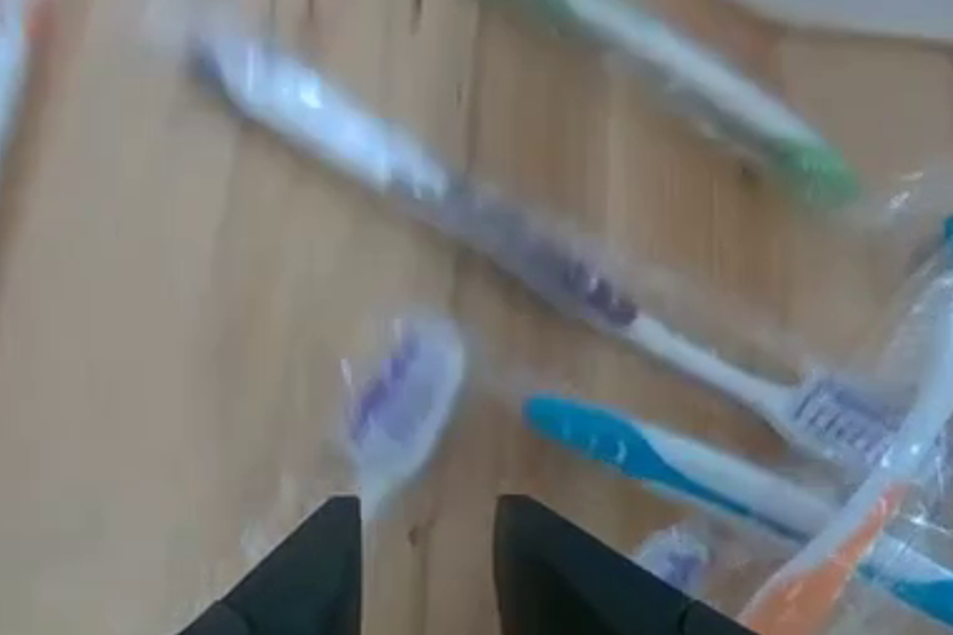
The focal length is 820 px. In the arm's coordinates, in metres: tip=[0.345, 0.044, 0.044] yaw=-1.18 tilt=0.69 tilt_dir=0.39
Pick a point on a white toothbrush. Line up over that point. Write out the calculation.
White toothbrush: at (831, 417)
Going straight down, the gripper lands at: (418, 565)
Offset right in the image ≈ 0.088 m
Offset up in the image ≈ 0.030 m
Image right, in the arm's axes = (cos(yaw), sin(yaw)) = (cos(-1.18), sin(-1.18)) = (0.381, -0.925)
Image up, in the arm's axes = (-sin(yaw), cos(yaw)) = (0.925, 0.381)
Move = offset right · image right + offset up · image up = 0.088 · (0.381, -0.925) + 0.030 · (0.925, 0.381) = (0.061, -0.070) m
Goal = tip + move = (0.345, 0.044) + (0.061, -0.070) = (0.406, -0.026) m
Length of the move = √(0.061² + (-0.070)²) = 0.093 m
Already lined up (within 0.02 m)? 0.093 ≥ 0.02, so no
